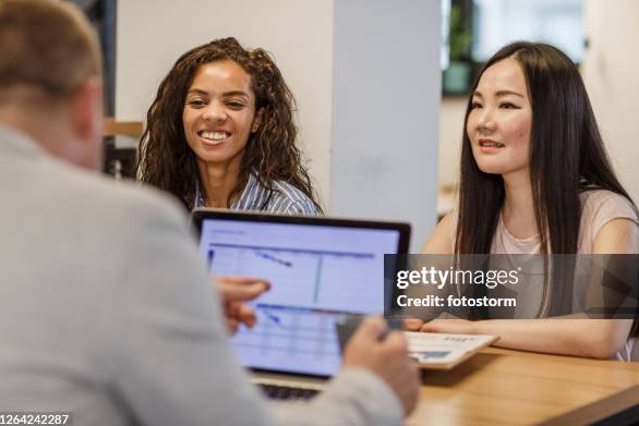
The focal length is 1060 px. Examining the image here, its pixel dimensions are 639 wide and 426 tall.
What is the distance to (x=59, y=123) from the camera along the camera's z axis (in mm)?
1094

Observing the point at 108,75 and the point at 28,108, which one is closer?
the point at 28,108

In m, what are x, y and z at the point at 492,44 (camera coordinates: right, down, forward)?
(1.14, -1.11, 6.96)

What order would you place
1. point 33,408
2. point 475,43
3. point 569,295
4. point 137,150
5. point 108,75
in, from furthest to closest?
point 475,43 > point 108,75 > point 137,150 > point 569,295 > point 33,408

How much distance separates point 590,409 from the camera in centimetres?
162

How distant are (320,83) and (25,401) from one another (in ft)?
6.35

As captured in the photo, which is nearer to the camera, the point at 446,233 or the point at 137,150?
the point at 446,233

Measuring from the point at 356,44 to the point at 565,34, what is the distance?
426 cm

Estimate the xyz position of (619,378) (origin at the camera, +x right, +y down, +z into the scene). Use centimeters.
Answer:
(51, 28, 181)

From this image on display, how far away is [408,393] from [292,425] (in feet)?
0.57

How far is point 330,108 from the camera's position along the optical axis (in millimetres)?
2855

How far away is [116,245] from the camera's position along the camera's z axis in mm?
989

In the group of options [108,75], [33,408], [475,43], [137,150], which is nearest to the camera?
[33,408]

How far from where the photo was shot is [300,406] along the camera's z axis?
1.19 m

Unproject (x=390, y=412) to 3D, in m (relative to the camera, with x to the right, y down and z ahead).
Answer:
(0.08, 0.23, 1.20)

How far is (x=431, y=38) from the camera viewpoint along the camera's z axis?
121 inches

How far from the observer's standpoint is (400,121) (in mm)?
3026

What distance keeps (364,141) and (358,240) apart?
55.2 inches

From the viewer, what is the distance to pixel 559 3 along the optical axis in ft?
22.5

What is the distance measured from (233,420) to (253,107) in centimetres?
182

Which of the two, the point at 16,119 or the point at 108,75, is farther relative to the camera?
the point at 108,75

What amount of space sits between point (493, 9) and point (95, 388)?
6.28 m

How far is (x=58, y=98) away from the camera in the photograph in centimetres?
108
